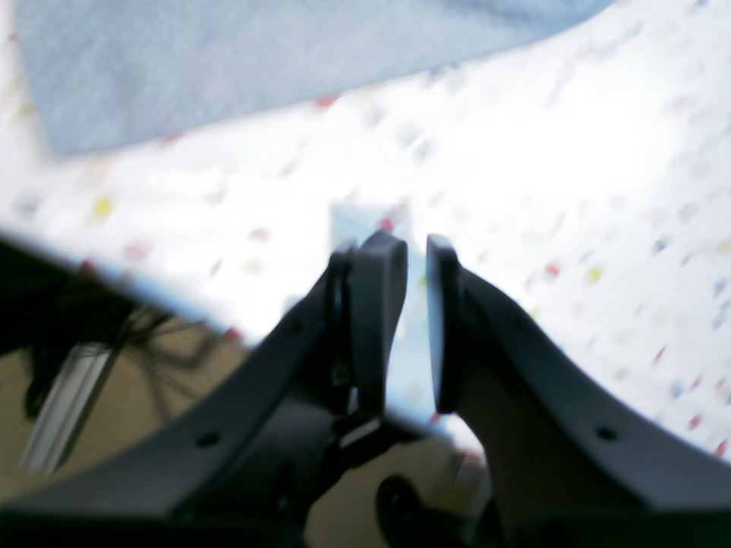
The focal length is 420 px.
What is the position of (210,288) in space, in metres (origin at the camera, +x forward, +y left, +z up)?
(0.186, 0.066, -0.006)

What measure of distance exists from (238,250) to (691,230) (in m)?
0.250

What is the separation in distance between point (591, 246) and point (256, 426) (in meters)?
0.210

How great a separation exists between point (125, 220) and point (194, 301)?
42mm

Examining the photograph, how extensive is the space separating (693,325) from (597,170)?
0.373ft

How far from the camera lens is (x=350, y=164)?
0.194 meters

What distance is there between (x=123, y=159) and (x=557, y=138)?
7.90 inches

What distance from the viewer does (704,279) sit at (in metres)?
0.232

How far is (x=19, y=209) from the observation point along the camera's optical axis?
174mm

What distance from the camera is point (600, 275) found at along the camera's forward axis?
218 millimetres

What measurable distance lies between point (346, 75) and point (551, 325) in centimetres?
16.0

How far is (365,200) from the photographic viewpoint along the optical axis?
196 mm

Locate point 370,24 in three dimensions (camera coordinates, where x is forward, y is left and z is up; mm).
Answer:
(190, -3, 113)

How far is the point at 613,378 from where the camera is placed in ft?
0.726

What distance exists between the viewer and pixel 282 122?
0.619 feet

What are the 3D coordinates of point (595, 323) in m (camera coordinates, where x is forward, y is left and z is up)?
(0.219, -0.127, -0.027)

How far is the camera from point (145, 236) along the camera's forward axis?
18.1 centimetres

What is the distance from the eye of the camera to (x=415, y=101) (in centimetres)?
19.6
